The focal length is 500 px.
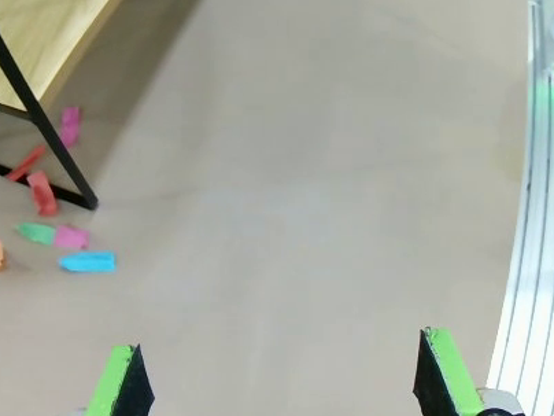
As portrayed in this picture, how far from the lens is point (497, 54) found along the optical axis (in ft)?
1.83

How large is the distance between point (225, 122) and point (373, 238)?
7.32 inches

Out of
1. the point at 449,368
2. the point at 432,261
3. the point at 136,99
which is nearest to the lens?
the point at 449,368

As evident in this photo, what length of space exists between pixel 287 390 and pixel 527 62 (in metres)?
0.48

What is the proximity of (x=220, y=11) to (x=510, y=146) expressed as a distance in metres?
0.37

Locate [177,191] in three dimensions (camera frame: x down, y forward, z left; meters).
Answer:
(-0.015, 0.463, 0.093)

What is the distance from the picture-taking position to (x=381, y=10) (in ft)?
1.88

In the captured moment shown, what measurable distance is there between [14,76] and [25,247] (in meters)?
0.22

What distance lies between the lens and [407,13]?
0.57 m

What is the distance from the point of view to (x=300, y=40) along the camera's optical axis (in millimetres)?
546

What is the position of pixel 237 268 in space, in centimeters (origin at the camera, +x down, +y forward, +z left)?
(5.3, 43.7, 3.4)

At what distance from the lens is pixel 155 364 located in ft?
1.31

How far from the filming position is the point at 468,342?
41.8cm

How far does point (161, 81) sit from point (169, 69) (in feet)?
0.06

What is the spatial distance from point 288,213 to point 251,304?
3.60 inches

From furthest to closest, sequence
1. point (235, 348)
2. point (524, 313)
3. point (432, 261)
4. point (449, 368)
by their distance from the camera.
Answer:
point (524, 313) > point (432, 261) > point (235, 348) > point (449, 368)

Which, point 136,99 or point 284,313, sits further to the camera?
point 136,99

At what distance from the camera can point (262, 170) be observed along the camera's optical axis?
47.7 centimetres

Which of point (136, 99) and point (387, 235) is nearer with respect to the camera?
point (387, 235)

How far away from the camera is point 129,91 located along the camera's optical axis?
50.8 cm

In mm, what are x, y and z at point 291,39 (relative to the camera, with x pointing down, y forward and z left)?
(-192, 546, -18)

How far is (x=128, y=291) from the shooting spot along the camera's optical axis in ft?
1.39

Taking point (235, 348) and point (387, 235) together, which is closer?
point (235, 348)
